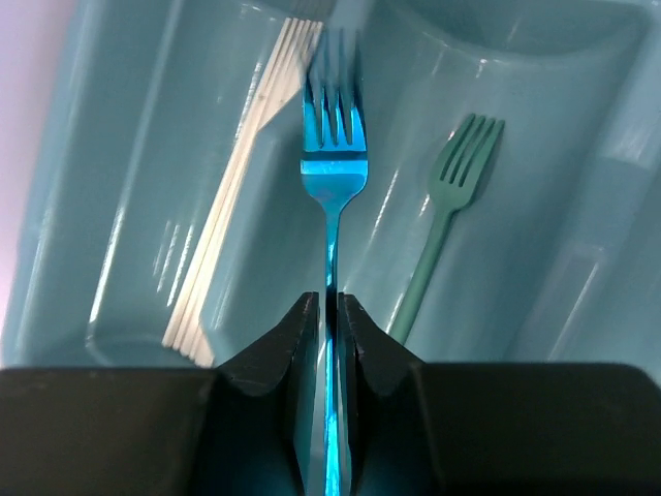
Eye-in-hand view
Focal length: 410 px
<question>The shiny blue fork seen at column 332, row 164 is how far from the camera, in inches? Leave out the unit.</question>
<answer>5.8</answer>
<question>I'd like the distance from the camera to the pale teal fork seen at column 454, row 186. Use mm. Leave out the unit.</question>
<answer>190</answer>
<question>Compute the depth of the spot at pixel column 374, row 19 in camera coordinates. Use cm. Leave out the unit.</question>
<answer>17.7</answer>
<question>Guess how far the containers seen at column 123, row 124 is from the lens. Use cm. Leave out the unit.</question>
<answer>23.1</answer>
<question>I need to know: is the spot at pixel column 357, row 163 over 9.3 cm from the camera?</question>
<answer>Yes</answer>
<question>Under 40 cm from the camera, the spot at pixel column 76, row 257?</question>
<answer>Yes</answer>
